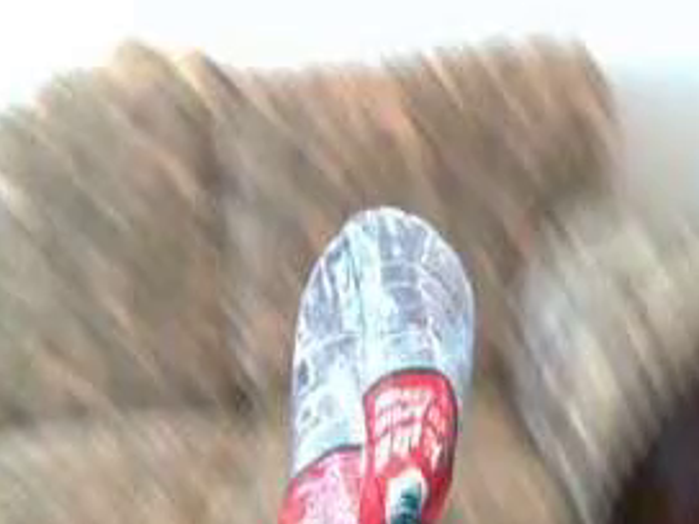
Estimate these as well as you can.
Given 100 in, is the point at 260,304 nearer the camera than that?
Yes.

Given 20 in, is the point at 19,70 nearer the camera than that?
No.

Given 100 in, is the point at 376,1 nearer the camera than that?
Yes.

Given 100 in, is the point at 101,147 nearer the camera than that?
Yes.

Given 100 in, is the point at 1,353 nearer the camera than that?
Yes.

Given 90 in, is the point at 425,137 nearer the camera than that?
Yes.

